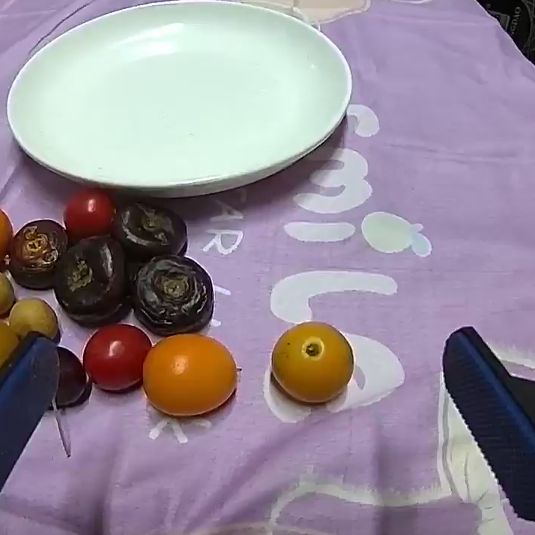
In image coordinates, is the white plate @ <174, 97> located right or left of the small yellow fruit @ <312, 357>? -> left
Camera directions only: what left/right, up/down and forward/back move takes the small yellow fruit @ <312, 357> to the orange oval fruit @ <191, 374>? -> left: 4.9 centimeters, then down: 0.7 centimeters, then back: 0.3 centimeters
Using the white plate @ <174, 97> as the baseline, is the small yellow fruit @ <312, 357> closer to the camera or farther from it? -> closer
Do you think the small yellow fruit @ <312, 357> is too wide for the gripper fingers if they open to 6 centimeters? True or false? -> false
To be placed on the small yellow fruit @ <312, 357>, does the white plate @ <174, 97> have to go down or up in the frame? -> down
